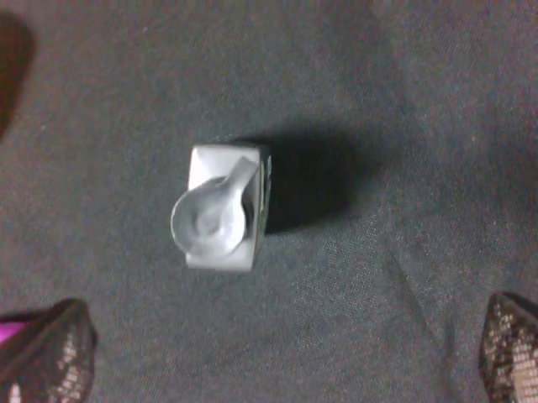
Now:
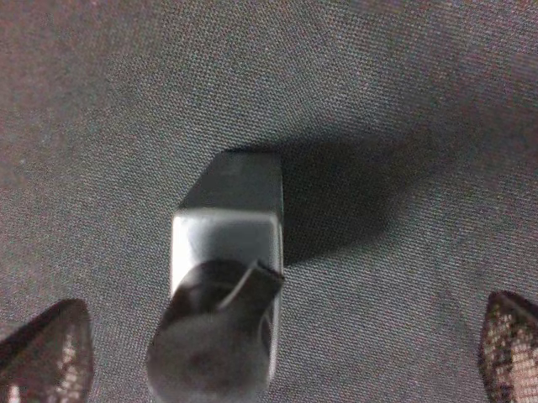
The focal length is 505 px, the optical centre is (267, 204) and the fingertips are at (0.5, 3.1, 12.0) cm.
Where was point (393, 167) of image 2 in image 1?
[353, 157]
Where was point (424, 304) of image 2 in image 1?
[377, 269]
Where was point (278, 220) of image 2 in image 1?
[260, 155]
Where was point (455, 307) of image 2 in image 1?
[400, 273]
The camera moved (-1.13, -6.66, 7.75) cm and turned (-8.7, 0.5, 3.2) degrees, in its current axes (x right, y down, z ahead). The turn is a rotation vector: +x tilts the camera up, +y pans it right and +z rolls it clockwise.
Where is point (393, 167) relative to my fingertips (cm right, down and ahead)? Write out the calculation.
Same point in image 1: (353, 157)
Lens distortion: small
Without the rotation = (353, 157) rotated by (8.7, -0.5, -3.2) degrees = (346, 73)
Shift in y = 73 - 167 = -94 px
Pixels from centre = 73 - 204 = -131 px
Depth = (focal length * move down - pixels from centre * move ahead) / shift = (505 * (-6.66) - (-131) * 7.75) / (-94) = (-3363.3 - (-1015.25)) / (-94) = -2348.05 / (-94) = 25.0 cm
Right of the camera = (x - centre x) * depth / focal length = (393 - 267) * 25.0 / 505 = 6.2 cm
Down from the camera = (y - centre y) * depth / focal length = (167 - 204) * 25.0 / 505 = -1.8 cm
From the fingertips = (right, down, depth) - fingertips = (6.2, -1.8, 25.0) - (0.5, 3.1, 12.0) = (5.7, -4.9, 13.0) cm
Between the fingers? no
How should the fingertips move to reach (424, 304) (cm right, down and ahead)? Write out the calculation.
Same point in image 1: (377, 269)
Lens distortion: small
Without the rotation = (377, 269) rotated by (8.7, -0.5, -3.2) degrees = (373, 186)
Shift in y = 186 - 304 = -118 px
Pixels from centre = 186 - 204 = -18 px
Depth = (focal length * move down - pixels from centre * move ahead) / shift = (505 * (-6.66) - (-18) * 7.75) / (-118) = (-3363.3 - (-139.5)) / (-118) = -3223.8 / (-118) = 27.3 cm
Right of the camera = (x - centre x) * depth / focal length = (424 - 267) * 27.3 / 505 = 8.5 cm
Down from the camera = (y - centre y) * depth / focal length = (304 - 204) * 27.3 / 505 = 5.4 cm
From the fingertips = (right, down, depth) - fingertips = (8.5, 5.4, 27.3) - (0.5, 3.1, 12.0) = (8.0, 2.3, 15.3) cm
Between the fingers? no
